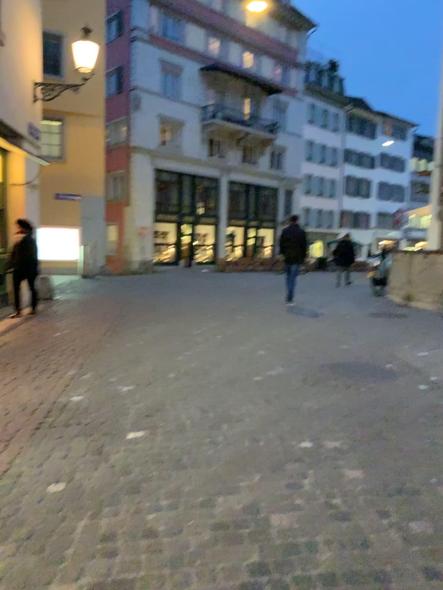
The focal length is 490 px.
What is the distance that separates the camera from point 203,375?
185 inches

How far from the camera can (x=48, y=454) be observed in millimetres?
3043

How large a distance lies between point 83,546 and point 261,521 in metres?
0.80

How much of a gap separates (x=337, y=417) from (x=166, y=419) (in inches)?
50.4

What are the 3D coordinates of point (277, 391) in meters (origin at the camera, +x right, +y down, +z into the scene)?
(0.49, 0.90, 4.23)

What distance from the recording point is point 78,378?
459 cm

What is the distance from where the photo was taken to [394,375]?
4953mm

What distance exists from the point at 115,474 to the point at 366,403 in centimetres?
222

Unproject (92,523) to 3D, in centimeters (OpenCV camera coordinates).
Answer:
(-60, 110, 228)

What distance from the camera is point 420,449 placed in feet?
10.3

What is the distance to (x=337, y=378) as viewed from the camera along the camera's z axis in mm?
4734

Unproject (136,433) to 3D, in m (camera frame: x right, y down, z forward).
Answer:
(-0.58, 0.99, 3.33)

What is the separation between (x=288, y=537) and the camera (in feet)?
7.02

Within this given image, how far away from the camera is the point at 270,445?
313 centimetres

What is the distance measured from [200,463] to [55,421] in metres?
1.29

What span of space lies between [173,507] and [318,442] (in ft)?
3.88

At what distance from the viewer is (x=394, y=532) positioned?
2.20 meters
